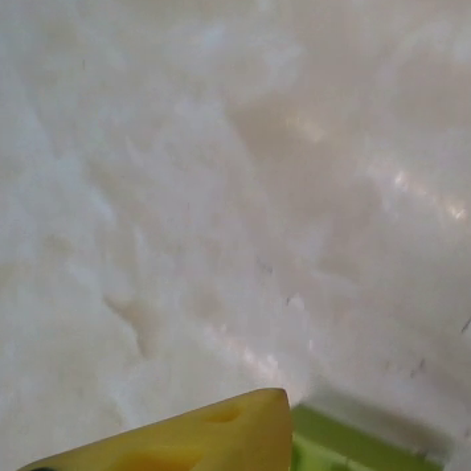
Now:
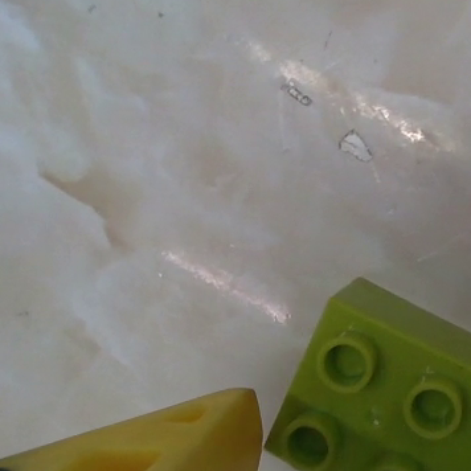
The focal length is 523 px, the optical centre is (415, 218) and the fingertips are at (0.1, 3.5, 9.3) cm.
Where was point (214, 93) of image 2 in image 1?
[215, 260]
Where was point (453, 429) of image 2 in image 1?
out of view
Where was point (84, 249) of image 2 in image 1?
[122, 352]
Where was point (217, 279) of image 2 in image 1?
[204, 384]
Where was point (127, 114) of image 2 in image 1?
[161, 266]
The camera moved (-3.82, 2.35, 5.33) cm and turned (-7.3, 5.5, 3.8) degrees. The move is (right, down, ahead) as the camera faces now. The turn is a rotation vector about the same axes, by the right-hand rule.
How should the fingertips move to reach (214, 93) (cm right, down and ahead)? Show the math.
Match in image 1: (215, 260)
Lens distortion: small
Without the rotation = (215, 260) rotated by (7.3, -5.5, -3.8) degrees = (157, 209)
Parallax in y = 209 - 93 = 116 px
Pixels from centre = 209 - 218 = -9 px
Depth = (focal length * move down - pixels from centre * move ahead) / parallax = (523 * 2.35 - (-9) * 5.33) / 116 = (1229.05 - (-47.97)) / 116 = 1277.02 / 116 = 11.0 cm
Right of the camera = (x - centre x) * depth / focal length = (214 - 415) * 11.0 / 523 = -4.2 cm
Down from the camera = (y - centre y) * depth / focal length = (93 - 218) * 11.0 / 523 = -2.6 cm
Offset = (right, down, depth) - fingertips = (-4.2, -2.6, 11.0) - (0.1, 3.5, 9.3) = (-4.3, -6.1, 1.7) cm
Between the fingers? no
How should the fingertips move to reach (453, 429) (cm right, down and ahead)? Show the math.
Match in image 1: out of view, so can't triangulate
Estimated depth ~ 8.2 cm
Right of the camera = (x - centre x) * depth / focal length = (453 - 415) * 8.2 / 523 = 0.6 cm
Down from the camera = (y - centre y) * depth / focal length = (429 - 218) * 8.2 / 523 = 3.3 cm
Offset = (right, down, depth) - fingertips = (0.6, 3.3, 8.2) - (0.1, 3.5, 9.3) = (0.5, -0.2, -1.1) cm
Between the fingers? yes
